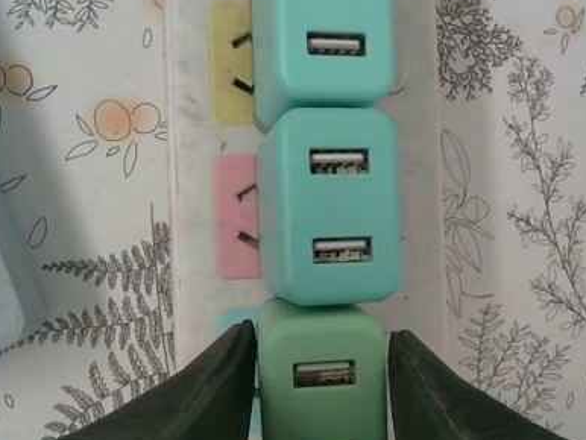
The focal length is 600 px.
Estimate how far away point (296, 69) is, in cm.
12.0
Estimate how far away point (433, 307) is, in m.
0.177
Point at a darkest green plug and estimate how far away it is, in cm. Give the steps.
Location: (322, 427)
Edges: (260, 407), (386, 407)
Span in pixels = 386 - 260 = 126 px
Real span ≈ 2.5 cm
Distance from the camera = focal length × real span / span in pixels = 600 × 2.5 / 126 = 11.9 cm
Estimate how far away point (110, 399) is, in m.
0.184
